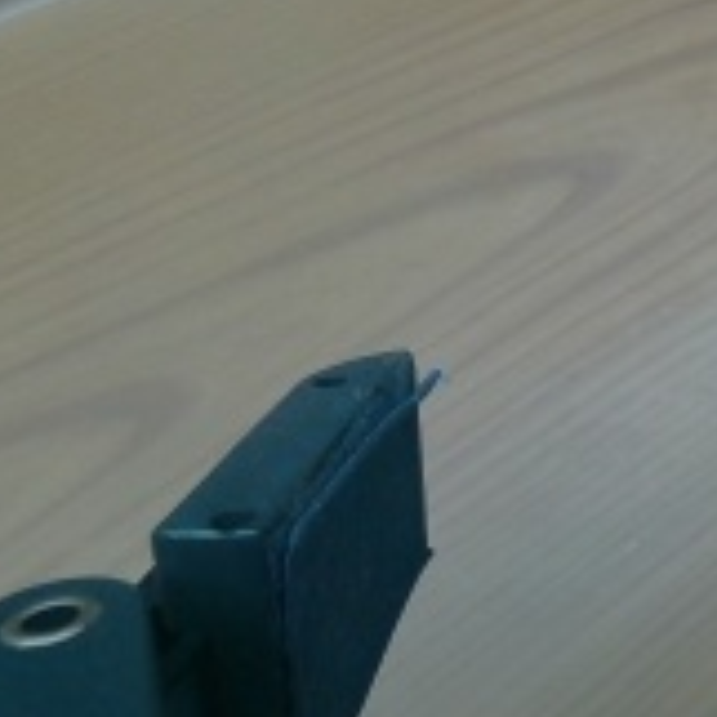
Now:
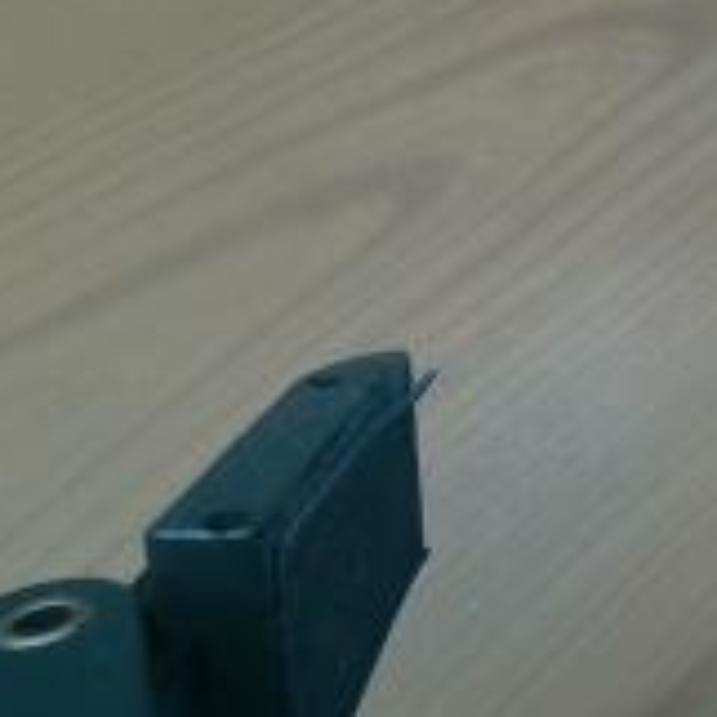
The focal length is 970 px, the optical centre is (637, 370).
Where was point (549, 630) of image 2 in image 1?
[701, 576]
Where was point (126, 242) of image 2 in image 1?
[329, 202]
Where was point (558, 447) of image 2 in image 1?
[714, 416]
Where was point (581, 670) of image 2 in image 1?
out of view
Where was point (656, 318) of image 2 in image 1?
out of view
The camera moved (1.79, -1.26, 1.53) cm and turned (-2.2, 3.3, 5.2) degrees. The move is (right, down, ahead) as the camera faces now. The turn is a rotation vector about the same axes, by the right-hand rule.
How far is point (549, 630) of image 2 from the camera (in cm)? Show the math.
In image 1: (701, 576)
Lens distortion: small
With the camera's turn undone = (701, 576) rotated by (2.2, -3.3, -5.2) degrees = (661, 533)
Shift in x = 661 − 549 = 112 px
Pixels from centre = 661 − 637 = 24 px
Depth = (focal length × move right − pixels from centre × move ahead) ÷ shift = (970 × 1.79 − 24 × 1.53) ÷ 112 = (1736.3 − 36.72) ÷ 112 = 1699.58 ÷ 112 = 15.2 cm
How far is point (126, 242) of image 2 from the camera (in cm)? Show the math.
In image 1: (329, 202)
Lens distortion: small
With the camera's turn undone = (329, 202) rotated by (2.2, -3.3, -5.2) degrees = (248, 192)
Shift in x = 248 − 126 = 122 px
Pixels from centre = 248 − 637 = -389 px
Depth = (focal length × move right − pixels from centre × move ahead) ÷ shift = (970 × 1.79 − (-389) × 1.53) ÷ 122 = (1736.3 − (-595.17)) ÷ 122 = 2331.47 ÷ 122 = 19.1 cm
